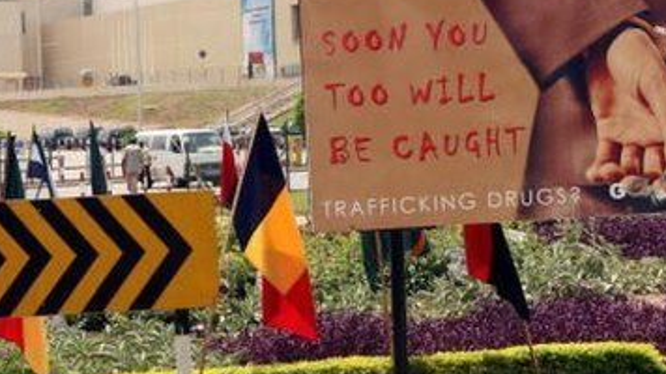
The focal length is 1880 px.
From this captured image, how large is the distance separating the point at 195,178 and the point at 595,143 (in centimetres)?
3706

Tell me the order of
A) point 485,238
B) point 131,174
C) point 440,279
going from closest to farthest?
point 485,238 < point 440,279 < point 131,174

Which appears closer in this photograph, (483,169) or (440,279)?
(483,169)

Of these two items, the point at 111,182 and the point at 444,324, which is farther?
the point at 111,182

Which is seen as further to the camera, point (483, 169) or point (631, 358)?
point (631, 358)

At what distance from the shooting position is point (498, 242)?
41.7ft

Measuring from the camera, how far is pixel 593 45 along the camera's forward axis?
10.5 metres

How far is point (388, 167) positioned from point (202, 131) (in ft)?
132

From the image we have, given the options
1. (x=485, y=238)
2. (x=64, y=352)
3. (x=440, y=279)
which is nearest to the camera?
(x=485, y=238)

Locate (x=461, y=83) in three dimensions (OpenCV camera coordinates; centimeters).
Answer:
(71, -57, 1046)

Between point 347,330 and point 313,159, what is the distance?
5.33 meters

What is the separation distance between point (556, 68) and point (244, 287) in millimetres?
9430

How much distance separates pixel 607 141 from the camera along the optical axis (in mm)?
10492

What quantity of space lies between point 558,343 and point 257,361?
2.39 metres

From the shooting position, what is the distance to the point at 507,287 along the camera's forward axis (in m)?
12.7

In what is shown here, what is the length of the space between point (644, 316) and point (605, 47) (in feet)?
19.5

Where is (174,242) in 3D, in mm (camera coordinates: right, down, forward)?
(-864, 302, 10282)

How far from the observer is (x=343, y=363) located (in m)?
13.4

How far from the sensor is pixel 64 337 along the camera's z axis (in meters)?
15.7

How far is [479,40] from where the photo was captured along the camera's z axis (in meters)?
10.4

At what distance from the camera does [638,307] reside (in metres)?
17.2

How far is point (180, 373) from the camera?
1024cm

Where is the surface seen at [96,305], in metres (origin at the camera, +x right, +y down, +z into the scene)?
(-1.29, 0.65, 10.24)
